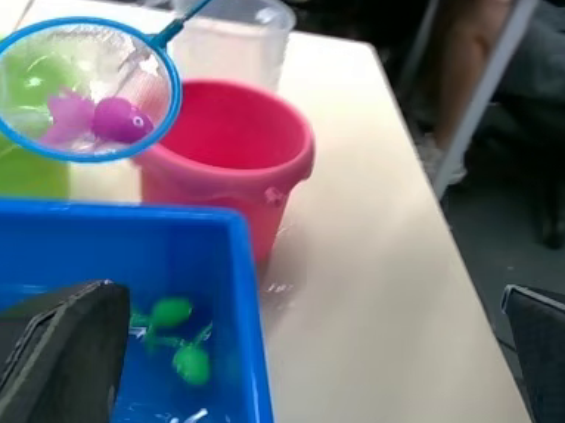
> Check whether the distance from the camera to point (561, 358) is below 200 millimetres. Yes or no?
yes
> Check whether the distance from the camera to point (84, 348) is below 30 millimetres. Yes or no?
no
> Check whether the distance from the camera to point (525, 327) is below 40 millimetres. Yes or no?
no
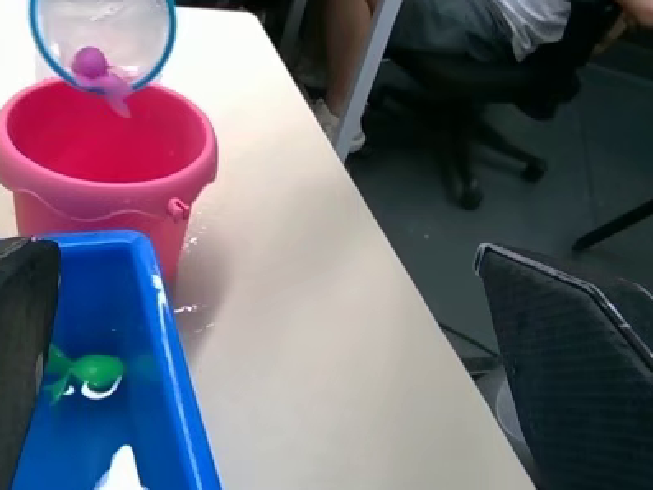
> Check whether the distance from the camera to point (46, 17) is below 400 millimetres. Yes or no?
yes
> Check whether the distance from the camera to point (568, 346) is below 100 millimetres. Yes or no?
yes
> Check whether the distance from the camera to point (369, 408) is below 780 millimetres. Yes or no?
yes
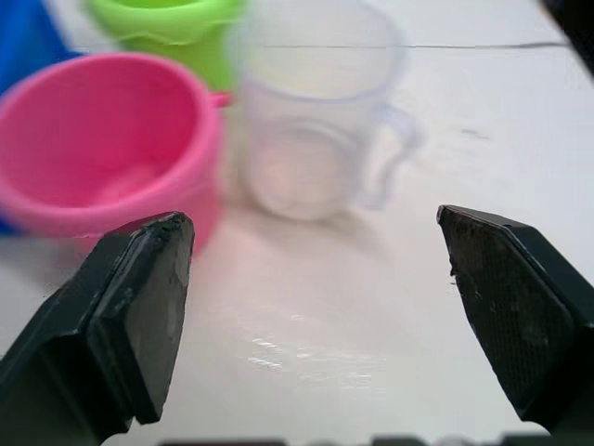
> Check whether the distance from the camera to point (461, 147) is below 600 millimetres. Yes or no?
yes
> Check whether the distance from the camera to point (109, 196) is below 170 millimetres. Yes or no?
no
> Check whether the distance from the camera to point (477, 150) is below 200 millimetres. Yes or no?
no
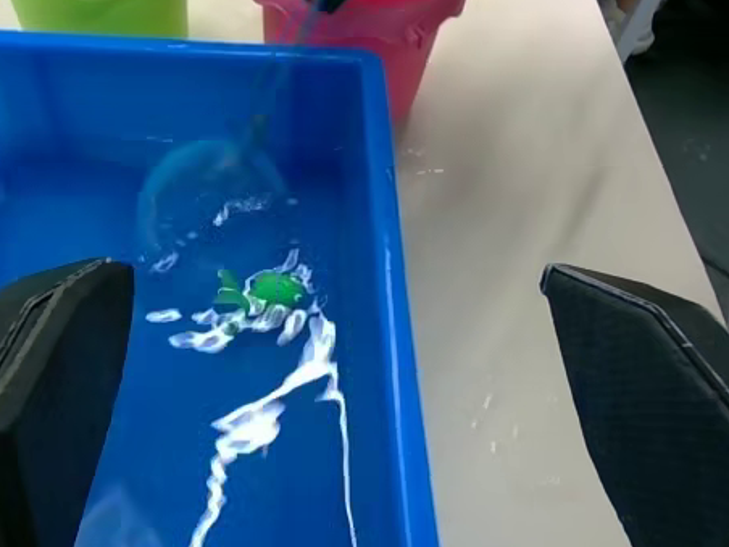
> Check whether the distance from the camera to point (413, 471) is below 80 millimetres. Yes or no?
no
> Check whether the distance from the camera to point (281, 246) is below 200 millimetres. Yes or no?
no
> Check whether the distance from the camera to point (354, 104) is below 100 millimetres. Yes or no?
no
